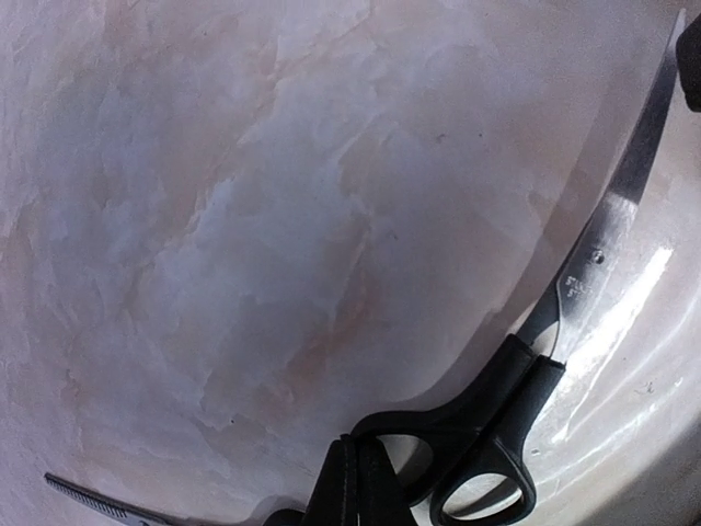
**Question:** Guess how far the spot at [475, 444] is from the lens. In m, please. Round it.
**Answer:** 0.09m.

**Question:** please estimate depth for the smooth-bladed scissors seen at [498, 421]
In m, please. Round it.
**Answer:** Maybe 0.09m.

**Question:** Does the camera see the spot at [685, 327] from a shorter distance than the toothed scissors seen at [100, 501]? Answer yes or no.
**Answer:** Yes.

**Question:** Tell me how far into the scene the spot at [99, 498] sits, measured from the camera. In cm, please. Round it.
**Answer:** 12cm from the camera.

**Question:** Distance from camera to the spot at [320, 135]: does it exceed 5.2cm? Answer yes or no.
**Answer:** Yes.

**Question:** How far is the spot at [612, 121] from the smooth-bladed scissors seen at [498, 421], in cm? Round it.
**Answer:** I get 8cm.

